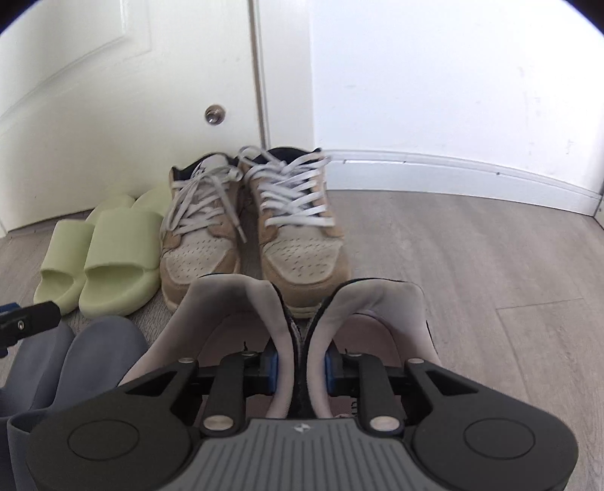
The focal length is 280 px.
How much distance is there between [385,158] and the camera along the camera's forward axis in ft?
1.304

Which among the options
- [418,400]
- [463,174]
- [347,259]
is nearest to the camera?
[418,400]

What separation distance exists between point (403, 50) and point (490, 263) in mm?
313

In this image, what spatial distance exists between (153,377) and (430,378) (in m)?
0.084

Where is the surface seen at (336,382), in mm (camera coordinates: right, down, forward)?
(11, 36, 87)

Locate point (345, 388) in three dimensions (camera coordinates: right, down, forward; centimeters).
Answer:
(1.4, 3.8, 8.7)

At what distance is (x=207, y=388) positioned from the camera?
3.14 inches

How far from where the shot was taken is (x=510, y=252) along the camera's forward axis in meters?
0.320

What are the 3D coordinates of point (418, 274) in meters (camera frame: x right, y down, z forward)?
(0.129, 0.002, 0.298)

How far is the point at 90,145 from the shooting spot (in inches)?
13.65

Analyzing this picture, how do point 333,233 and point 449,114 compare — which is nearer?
point 333,233

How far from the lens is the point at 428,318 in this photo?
0.835 feet

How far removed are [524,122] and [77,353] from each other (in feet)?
2.313

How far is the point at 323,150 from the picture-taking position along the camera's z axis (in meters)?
0.393

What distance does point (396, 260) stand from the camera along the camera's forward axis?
0.315 meters

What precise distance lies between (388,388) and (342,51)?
39.4 cm

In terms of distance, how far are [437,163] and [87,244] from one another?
533mm

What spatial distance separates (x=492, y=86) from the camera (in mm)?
297

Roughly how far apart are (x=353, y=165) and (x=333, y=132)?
0.059 meters

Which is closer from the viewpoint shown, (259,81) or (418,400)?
(418,400)

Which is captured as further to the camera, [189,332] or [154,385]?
[189,332]

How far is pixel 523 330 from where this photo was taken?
0.235 metres

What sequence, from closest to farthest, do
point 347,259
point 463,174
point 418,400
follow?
point 418,400, point 347,259, point 463,174
